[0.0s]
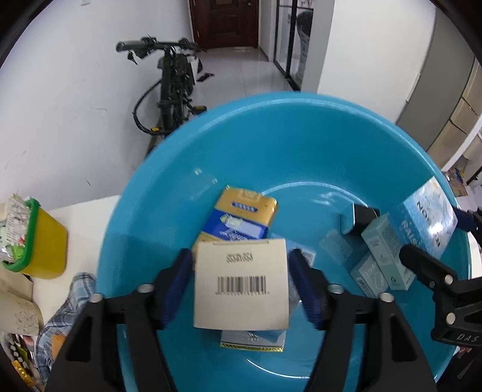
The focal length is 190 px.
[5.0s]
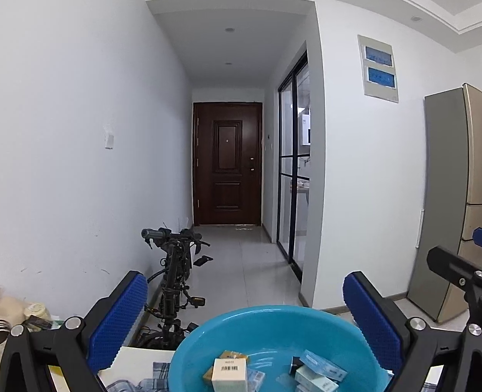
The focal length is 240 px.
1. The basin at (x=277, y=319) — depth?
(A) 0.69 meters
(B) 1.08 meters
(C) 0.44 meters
C
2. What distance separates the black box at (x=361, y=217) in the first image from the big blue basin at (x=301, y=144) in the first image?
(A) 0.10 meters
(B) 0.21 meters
A
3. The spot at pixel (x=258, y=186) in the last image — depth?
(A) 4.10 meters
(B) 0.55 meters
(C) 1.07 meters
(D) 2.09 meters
A
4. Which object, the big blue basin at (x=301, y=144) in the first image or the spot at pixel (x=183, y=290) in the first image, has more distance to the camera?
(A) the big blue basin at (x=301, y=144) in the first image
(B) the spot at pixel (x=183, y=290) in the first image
A
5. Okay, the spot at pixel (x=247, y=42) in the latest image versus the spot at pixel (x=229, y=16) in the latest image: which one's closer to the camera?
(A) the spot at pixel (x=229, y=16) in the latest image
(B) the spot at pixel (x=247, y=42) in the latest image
A
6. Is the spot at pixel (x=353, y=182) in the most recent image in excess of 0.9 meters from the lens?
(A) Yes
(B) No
A
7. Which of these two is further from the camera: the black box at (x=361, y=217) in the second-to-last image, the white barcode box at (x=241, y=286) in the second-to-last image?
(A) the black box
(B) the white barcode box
A
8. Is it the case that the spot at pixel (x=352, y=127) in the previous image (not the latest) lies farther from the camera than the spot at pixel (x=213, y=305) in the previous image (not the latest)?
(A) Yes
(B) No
A
